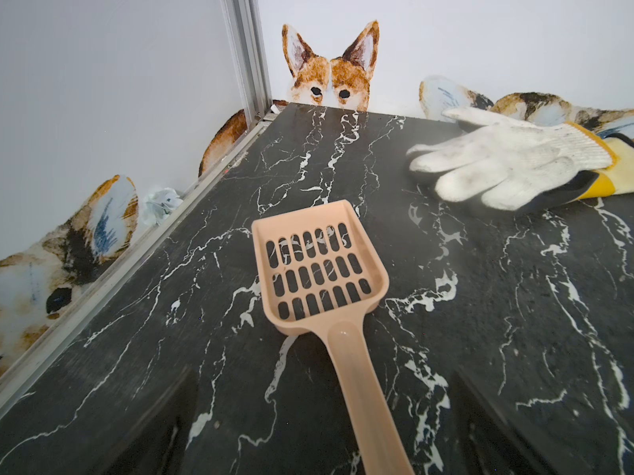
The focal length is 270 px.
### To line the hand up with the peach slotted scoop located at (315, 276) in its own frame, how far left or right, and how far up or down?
10 millimetres to the left, then 37 millimetres down

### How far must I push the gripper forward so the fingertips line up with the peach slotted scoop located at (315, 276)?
about 113 millimetres

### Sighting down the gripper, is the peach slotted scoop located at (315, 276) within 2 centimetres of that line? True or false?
false

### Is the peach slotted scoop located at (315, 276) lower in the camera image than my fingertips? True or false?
false

